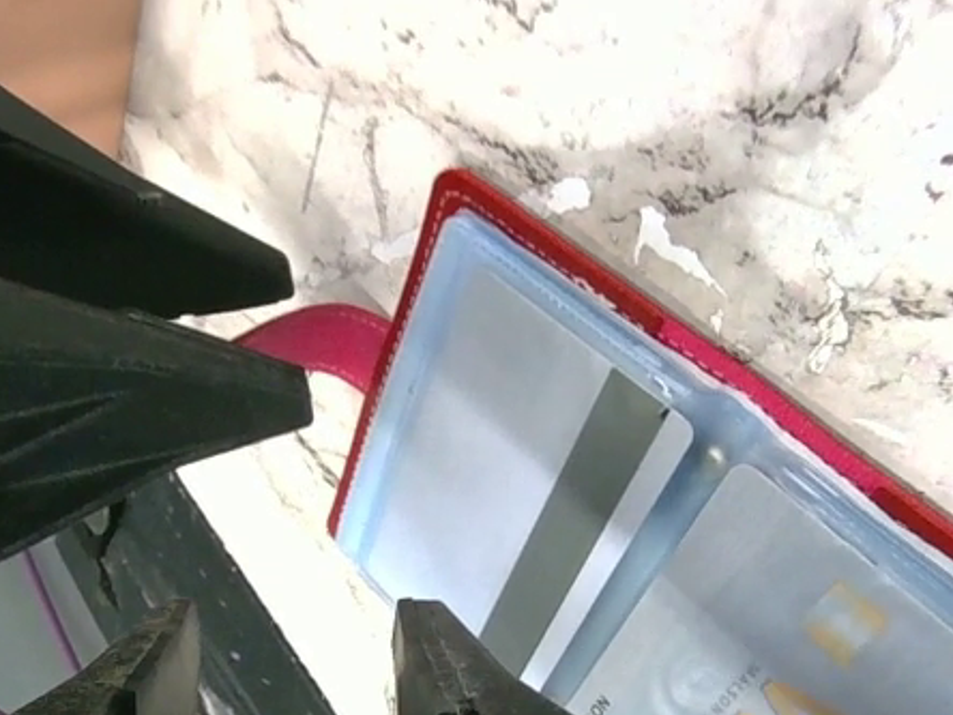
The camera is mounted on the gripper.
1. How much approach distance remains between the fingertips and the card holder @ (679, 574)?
0.9 cm
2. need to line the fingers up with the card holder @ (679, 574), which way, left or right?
right
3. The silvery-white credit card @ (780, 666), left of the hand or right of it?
right
